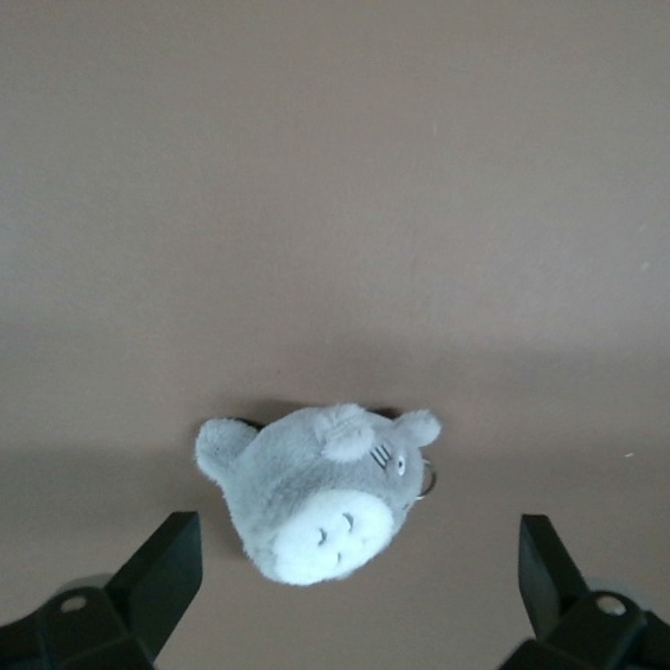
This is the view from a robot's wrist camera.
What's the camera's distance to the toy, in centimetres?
21.9 cm
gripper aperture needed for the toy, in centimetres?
9.1 cm
